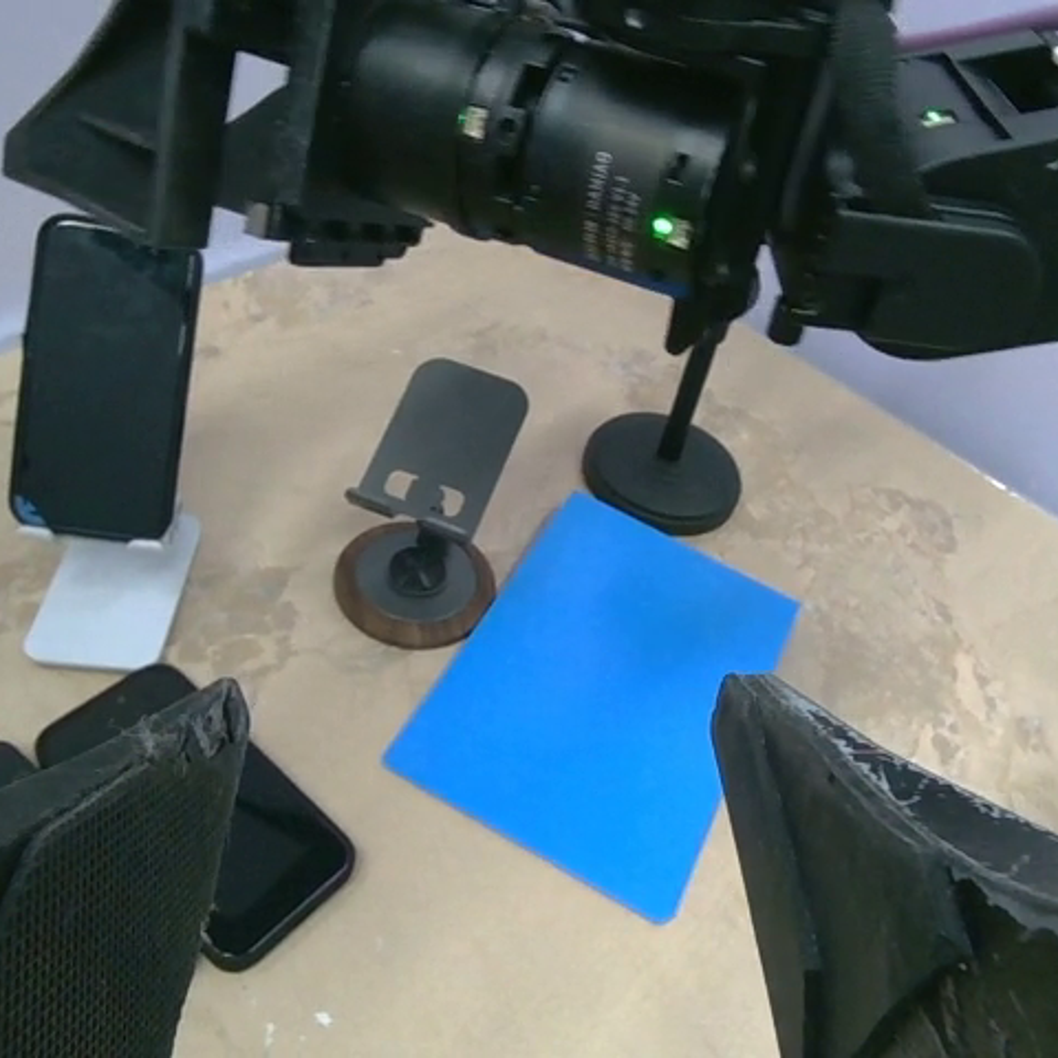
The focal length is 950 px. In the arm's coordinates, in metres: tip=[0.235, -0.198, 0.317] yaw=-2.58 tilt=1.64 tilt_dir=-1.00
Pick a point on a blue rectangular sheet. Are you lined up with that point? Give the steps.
Blue rectangular sheet: at (594, 695)
Spot straight below the gripper: below the picture
Error right in the picture: about 0.086 m
Error up in the picture: about 0.228 m
Picture right, in the arm's axes = (cos(yaw), sin(yaw)) = (cos(-2.58), sin(-2.58)) = (-0.846, -0.533)
Picture up, in the arm's axes = (-sin(yaw), cos(yaw)) = (0.533, -0.846)
Move = error right * picture right + error up * picture up = 0.086 * (-0.846, -0.533) + 0.228 * (0.533, -0.846) = (0.049, -0.239) m
Target = tip + move = (0.235, -0.198) + (0.049, -0.239) = (0.284, -0.437) m
Length of the move = sqrt(0.049^2 + (-0.239)^2) = 0.244 m
Lined up (within 0.02 m)? 0.244 >= 0.02, so no
